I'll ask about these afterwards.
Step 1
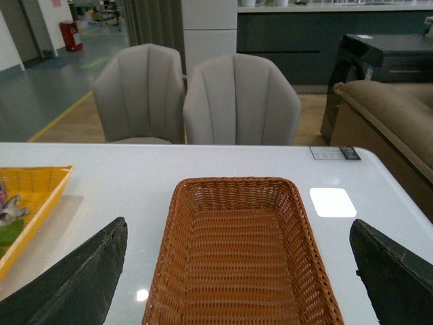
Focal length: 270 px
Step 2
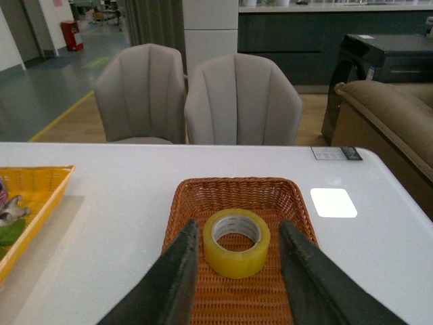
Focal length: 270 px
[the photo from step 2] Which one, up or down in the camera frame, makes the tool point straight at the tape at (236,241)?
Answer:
down
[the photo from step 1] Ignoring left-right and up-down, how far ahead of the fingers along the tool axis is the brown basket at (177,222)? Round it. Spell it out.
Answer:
twenty-eight centimetres
